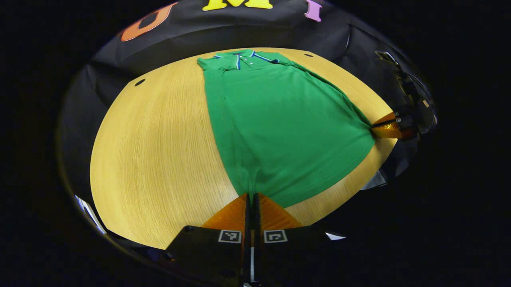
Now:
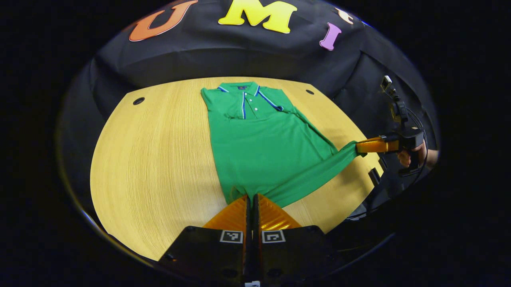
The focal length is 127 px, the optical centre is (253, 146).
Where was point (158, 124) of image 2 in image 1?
[157, 90]
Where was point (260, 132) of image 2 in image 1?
[256, 77]
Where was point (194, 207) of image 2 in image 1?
[177, 147]
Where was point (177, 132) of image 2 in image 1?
[173, 89]
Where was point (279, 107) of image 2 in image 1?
[275, 60]
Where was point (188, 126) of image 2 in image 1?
[184, 83]
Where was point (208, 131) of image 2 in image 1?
[203, 83]
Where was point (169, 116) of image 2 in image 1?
[168, 82]
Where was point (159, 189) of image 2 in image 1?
[147, 136]
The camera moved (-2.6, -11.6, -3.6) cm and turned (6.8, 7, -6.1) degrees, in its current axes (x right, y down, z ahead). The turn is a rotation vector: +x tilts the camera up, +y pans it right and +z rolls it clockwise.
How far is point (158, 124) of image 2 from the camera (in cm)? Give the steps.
Match in image 1: (157, 90)
Lens distortion: too large to triangulate
Depth ≈ 27.9 cm
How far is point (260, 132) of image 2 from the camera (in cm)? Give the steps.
Match in image 1: (256, 77)
Lens distortion: too large to triangulate
Depth ≈ 31.7 cm
